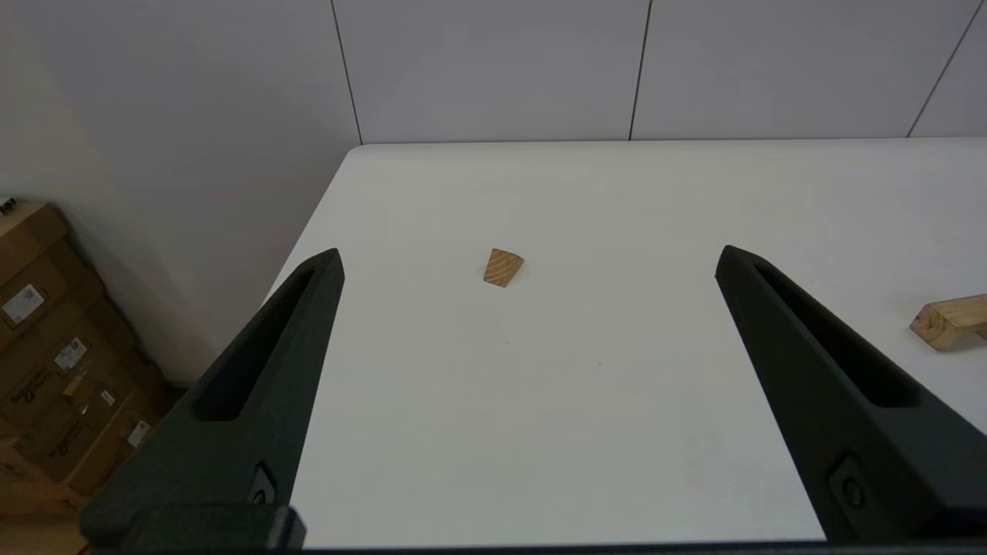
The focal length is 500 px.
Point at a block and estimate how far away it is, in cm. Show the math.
Location: (951, 318)
Edge pixels: (946, 300), (953, 344)
Size in pixels = √((953 - 946)² + (344 - 300)²) = 45 px
True size ≈ 3.7 cm
Distance from the camera = focal length · true size / size in pixels = 500 · 3.7 / 45 = 41.1 cm
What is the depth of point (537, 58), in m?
0.658
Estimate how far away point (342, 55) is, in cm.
66.0
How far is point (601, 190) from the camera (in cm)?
62.7
